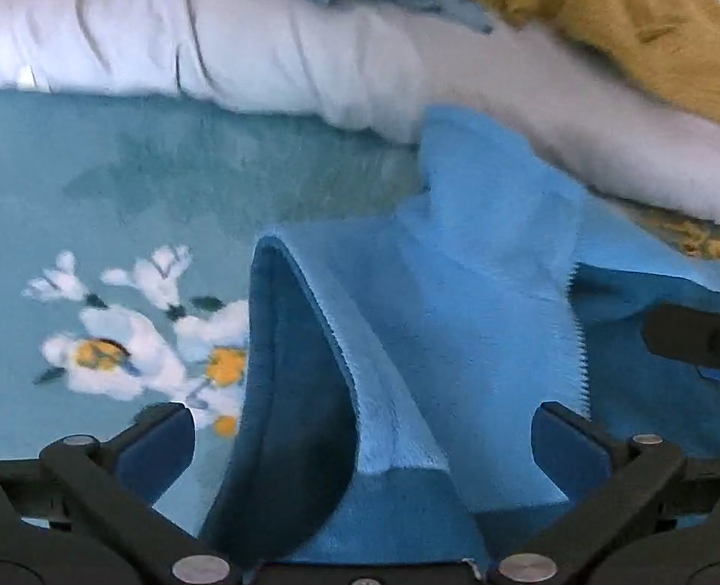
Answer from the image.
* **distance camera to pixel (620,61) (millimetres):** 372
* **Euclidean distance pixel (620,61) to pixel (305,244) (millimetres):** 295
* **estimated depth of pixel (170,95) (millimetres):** 328
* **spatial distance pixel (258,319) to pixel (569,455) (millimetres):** 171
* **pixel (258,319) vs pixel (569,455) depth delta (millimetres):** 143
